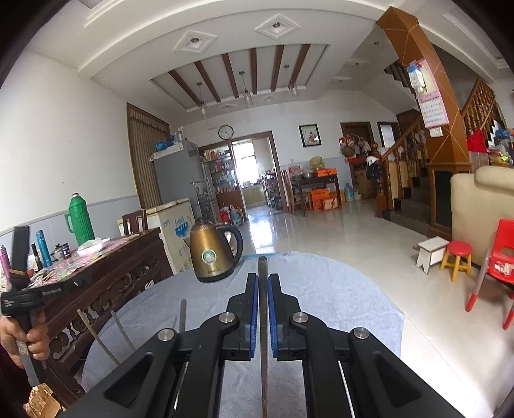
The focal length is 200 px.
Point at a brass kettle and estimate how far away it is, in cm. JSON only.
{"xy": [215, 261], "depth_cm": 67.3}
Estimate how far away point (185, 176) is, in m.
2.822
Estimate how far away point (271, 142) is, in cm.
437.5
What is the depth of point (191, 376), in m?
0.047
